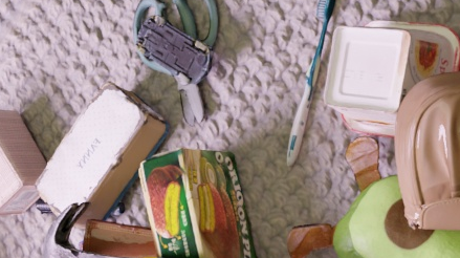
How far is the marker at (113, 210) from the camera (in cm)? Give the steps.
Edge pixels: (34, 208), (126, 207)
Actual size parallel to the image plane ≈ 11.5 cm
Apparent size = √((126 − 34)² + (208 − 207)²) = 92 px
Focal length ≈ 960 px
Depth = focal length × actual size / apparent size = 960 × 11.5 / 92 = 120.0 cm
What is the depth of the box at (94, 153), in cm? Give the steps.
Edge pixels: (140, 99), (53, 213)
Actual size parallel to the image plane ≈ 17.2 cm
Apparent size = √((140 − 53)² + (213 − 99)²) = 143 px
Depth = focal length × actual size / apparent size = 960 × 17.2 / 143 = 115.5 cm
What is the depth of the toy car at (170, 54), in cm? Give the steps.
Edge pixels: (138, 28), (208, 72)
Actual size parallel to the image plane ≈ 9.4 cm
Apparent size = √((208 − 138)² + (72 − 28)²) = 83 px
Depth = focal length × actual size / apparent size = 960 × 9.4 / 83 = 108.7 cm
